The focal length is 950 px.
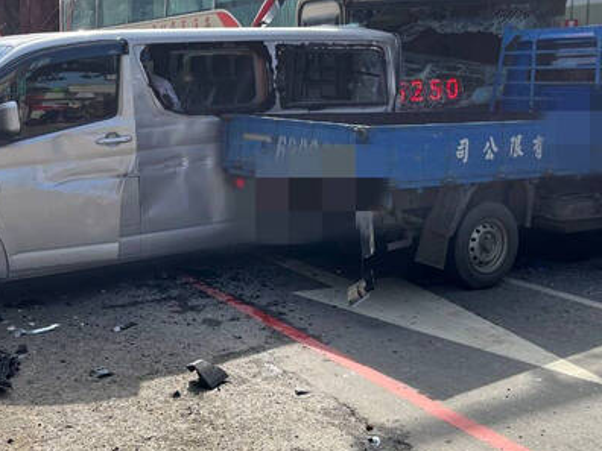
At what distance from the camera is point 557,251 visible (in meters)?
8.76

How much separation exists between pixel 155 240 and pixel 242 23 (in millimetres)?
5823

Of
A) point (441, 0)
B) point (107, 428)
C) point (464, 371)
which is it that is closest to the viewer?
point (107, 428)

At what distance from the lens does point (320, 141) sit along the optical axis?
6.47 m

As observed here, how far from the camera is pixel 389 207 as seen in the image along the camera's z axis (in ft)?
21.7

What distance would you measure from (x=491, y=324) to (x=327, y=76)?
2.71 m

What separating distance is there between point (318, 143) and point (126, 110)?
4.72 ft

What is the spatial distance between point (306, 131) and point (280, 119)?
37cm

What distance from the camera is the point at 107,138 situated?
21.9 ft

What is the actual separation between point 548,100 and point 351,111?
2.05 meters

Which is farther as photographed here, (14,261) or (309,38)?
(309,38)

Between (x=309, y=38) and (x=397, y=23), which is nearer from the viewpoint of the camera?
(x=309, y=38)

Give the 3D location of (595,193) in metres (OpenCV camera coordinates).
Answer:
(2.37, -0.26, 7.75)

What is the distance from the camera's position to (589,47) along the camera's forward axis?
864 centimetres

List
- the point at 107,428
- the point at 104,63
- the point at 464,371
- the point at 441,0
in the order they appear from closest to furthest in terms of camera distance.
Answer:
the point at 107,428, the point at 464,371, the point at 104,63, the point at 441,0

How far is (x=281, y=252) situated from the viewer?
8432mm

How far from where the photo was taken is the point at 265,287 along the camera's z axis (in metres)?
7.27

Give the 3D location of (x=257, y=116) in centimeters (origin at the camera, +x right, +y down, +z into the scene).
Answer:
(-33, -84, 724)

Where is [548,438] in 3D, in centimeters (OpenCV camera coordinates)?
(116, 100, 454)

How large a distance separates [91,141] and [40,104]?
441mm

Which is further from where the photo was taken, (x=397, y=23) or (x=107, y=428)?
(x=397, y=23)

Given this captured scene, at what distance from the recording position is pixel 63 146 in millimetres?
6482

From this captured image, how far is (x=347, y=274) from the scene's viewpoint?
305 inches
